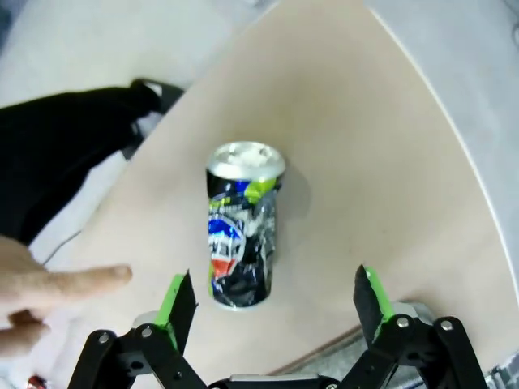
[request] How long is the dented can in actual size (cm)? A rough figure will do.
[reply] Approximately 12 centimetres
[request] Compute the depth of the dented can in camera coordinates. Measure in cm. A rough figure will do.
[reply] Approximately 19 centimetres
